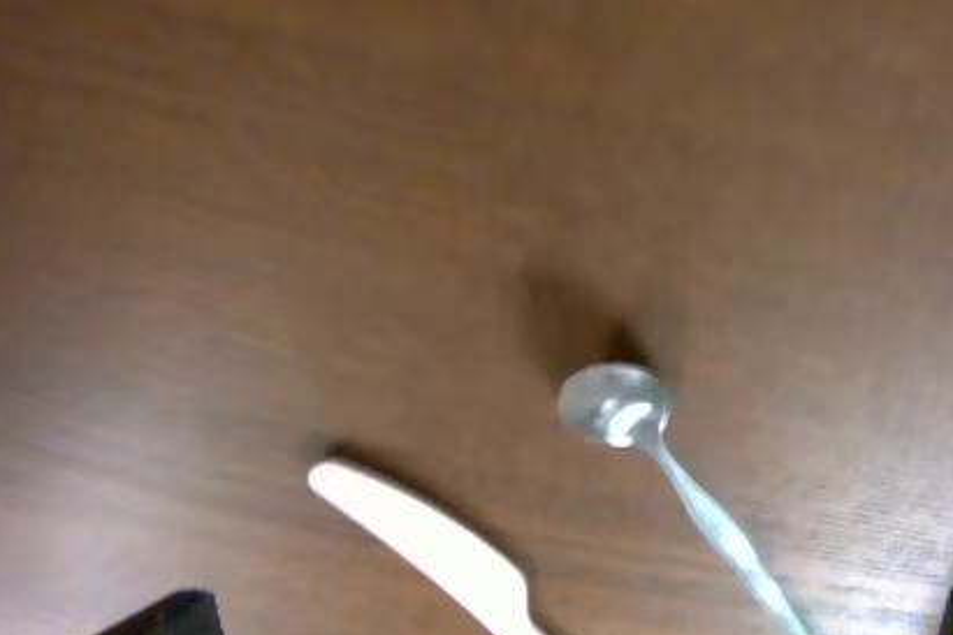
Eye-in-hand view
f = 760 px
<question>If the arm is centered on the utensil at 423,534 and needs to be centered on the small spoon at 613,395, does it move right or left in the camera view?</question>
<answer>right</answer>
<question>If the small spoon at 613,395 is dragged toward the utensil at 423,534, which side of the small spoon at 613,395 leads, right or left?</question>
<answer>left</answer>
